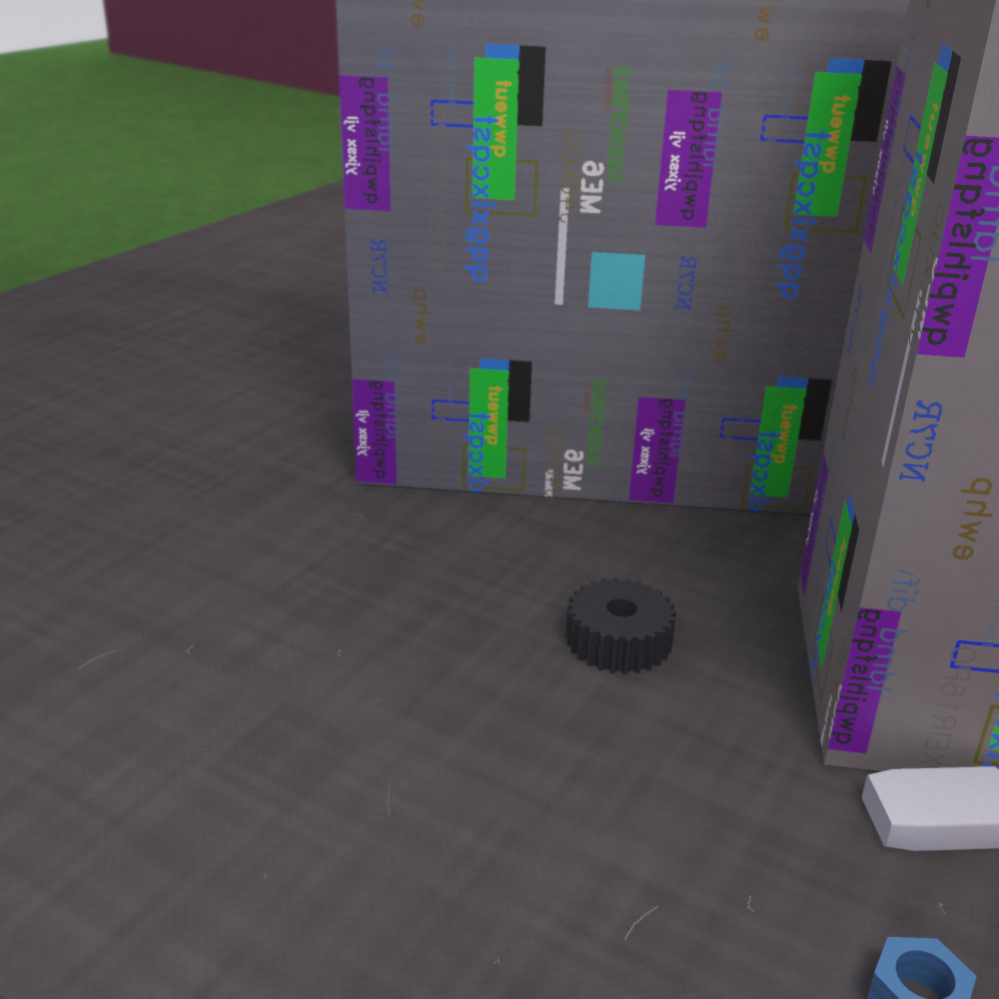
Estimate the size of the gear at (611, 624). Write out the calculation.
Real span: about 2.8 cm
Opposite edges: (566, 621), (673, 630)
Span in the image = sqrt((673 - 566)^2 + (630 - 621)^2) = 107 px
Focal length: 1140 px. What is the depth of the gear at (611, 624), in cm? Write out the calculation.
Distance = focal length * real span / span in the image = 1140 * 2.8 / 107 = 29.8 cm
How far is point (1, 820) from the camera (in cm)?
24.4
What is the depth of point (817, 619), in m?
0.290
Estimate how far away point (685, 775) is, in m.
0.261
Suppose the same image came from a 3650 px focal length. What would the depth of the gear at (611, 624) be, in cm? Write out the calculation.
Distance = focal length * real span / span in the image = 3650 * 2.8 / 107 = 95.5 cm
